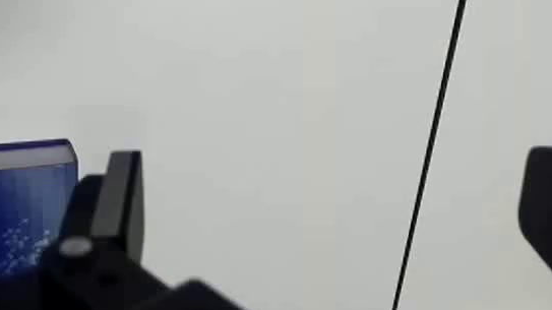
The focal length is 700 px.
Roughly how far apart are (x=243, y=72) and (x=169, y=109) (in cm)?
6.1

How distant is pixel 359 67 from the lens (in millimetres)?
548

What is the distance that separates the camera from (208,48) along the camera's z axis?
19.28 inches

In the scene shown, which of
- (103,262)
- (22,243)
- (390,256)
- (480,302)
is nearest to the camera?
(103,262)

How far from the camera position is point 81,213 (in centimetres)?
12.7

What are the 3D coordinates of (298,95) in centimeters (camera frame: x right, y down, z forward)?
(1.6, -4.7, 53.9)

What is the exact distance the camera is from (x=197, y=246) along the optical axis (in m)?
0.577

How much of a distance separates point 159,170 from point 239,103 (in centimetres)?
8.0

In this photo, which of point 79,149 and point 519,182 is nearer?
point 79,149

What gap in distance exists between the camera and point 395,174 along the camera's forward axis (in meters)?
0.619

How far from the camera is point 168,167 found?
1.730 ft

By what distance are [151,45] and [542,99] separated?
35.8cm

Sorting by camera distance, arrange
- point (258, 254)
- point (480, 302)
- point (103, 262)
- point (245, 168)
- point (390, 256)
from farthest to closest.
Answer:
point (480, 302)
point (390, 256)
point (258, 254)
point (245, 168)
point (103, 262)

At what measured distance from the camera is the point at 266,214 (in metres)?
0.587

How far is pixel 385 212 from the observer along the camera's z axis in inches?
25.07

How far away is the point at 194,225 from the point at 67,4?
0.697 ft

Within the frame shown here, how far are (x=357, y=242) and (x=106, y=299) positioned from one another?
0.551 metres

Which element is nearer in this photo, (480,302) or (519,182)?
(519,182)

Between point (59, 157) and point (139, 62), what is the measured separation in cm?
8.5

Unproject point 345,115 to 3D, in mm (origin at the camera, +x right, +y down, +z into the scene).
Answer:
(54, -32, 566)

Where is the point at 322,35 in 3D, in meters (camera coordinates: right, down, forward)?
(0.034, -0.090, 0.521)

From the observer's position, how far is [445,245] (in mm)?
687

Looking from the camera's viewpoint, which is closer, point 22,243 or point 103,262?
point 103,262
